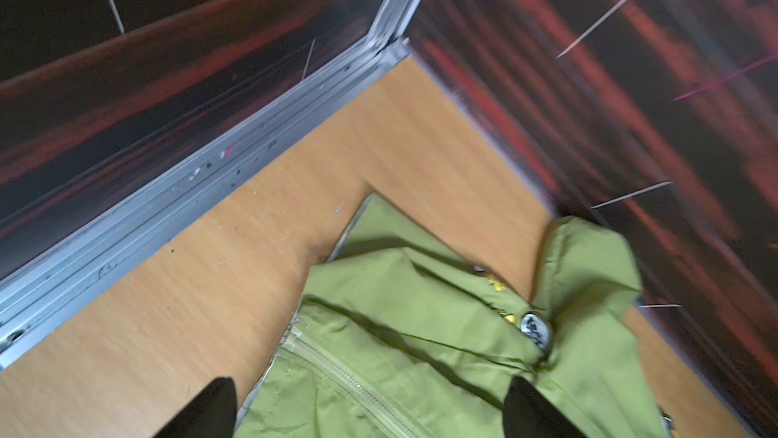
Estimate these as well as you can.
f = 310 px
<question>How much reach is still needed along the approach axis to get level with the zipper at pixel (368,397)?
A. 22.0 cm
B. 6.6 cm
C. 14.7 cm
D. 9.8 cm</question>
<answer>C. 14.7 cm</answer>
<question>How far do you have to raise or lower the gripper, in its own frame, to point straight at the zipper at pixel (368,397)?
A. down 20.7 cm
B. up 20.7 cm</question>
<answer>A. down 20.7 cm</answer>
